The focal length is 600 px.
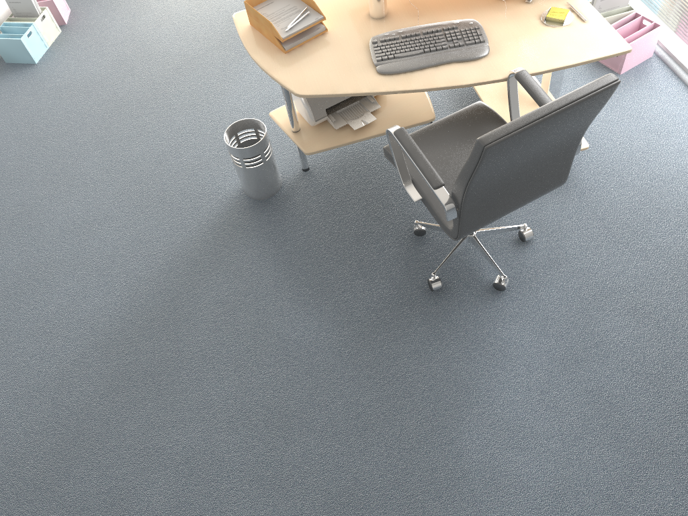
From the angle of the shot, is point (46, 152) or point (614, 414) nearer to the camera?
point (614, 414)

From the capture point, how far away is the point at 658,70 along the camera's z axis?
3.28m

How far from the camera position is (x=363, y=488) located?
86.2 inches

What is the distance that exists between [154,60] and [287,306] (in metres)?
2.20

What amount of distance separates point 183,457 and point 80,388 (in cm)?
60

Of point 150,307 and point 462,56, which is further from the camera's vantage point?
point 150,307

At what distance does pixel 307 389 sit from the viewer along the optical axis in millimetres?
2443

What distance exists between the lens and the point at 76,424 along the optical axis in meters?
2.48

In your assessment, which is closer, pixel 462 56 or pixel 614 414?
pixel 614 414

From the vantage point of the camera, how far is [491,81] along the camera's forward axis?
2.31 metres

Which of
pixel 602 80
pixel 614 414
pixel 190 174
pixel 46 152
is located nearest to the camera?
pixel 602 80

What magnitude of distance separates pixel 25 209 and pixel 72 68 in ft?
4.08

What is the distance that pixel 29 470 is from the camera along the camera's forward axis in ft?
7.83

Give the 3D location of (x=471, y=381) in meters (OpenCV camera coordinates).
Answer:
(0.51, 0.49, 2.38)

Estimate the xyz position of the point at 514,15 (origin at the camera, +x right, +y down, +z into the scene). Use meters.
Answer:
(0.72, -1.02, 2.52)

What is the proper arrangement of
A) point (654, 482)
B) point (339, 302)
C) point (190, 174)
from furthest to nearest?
1. point (190, 174)
2. point (339, 302)
3. point (654, 482)

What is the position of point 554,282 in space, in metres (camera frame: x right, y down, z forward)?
(0.92, 0.11, 2.59)

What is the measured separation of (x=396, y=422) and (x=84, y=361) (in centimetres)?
141

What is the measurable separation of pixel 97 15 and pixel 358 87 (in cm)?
290

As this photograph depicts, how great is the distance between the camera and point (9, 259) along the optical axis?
3058 millimetres

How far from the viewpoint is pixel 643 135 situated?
3018mm

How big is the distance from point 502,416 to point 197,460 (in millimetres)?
1193

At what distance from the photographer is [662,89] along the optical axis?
3.19 metres
